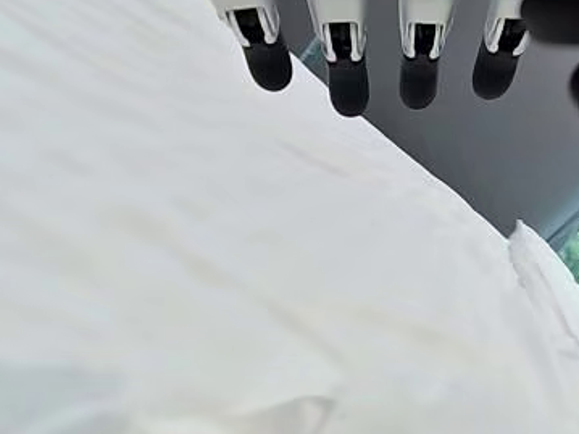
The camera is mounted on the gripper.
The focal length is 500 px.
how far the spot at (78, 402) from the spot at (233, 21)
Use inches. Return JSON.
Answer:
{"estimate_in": 6.7}
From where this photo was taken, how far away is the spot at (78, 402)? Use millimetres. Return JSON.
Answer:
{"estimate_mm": 231}
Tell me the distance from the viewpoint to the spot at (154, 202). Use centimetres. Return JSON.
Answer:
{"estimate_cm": 34.8}
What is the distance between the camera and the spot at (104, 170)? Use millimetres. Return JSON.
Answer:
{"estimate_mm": 346}
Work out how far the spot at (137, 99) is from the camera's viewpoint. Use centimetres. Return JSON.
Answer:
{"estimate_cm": 44.6}
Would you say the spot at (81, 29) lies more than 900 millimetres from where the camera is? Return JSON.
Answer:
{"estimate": false}
